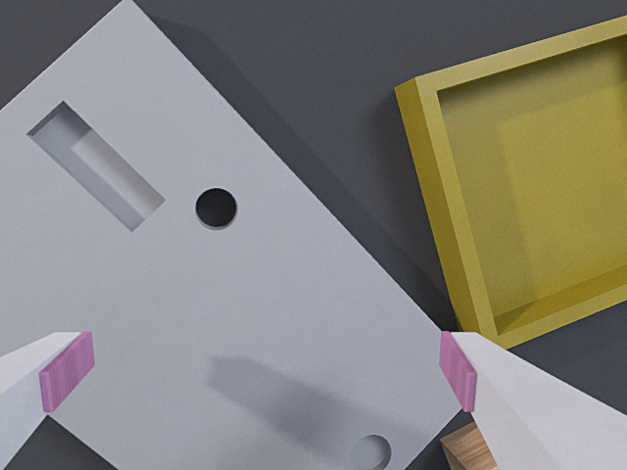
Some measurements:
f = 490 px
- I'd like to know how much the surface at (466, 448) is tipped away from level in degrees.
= 90
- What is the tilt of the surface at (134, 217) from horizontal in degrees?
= 0
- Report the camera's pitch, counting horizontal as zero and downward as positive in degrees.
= 76
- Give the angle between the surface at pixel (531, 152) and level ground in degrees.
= 0
